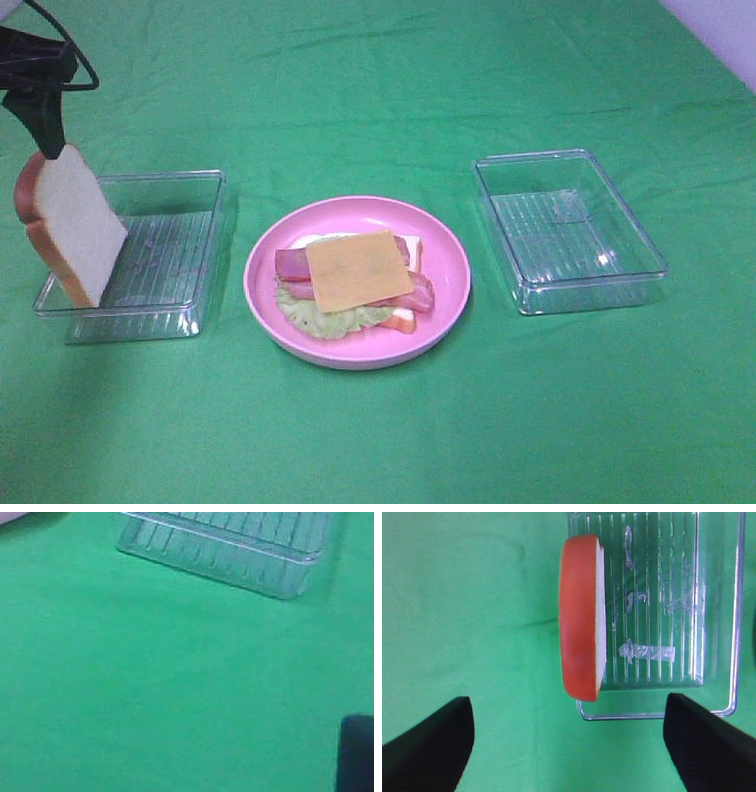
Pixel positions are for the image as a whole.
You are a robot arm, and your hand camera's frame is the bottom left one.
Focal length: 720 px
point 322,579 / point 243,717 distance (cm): 12.0
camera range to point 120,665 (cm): 41.5
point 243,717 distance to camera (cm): 40.7
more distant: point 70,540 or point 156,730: point 70,540
